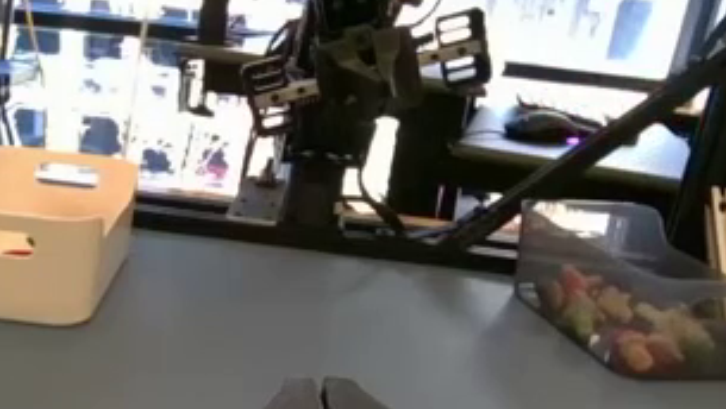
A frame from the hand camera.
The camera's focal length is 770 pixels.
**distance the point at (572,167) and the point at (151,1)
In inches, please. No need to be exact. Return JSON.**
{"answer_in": 99}

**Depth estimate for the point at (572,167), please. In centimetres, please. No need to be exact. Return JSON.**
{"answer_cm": 77}

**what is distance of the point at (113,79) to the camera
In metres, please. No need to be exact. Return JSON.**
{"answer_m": 2.98}

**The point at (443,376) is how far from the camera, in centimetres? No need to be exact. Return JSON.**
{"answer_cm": 53}

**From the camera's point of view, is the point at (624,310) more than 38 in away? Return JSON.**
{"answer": false}

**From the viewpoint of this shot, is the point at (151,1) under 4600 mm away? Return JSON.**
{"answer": true}

